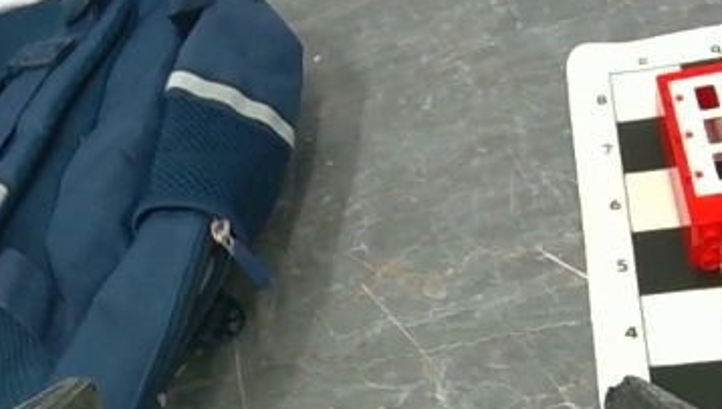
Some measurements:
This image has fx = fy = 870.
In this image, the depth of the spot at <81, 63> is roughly 18.9 in.
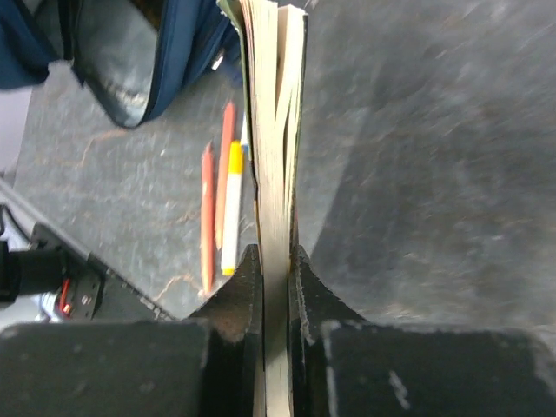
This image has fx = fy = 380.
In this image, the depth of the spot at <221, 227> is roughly 14.1 in.
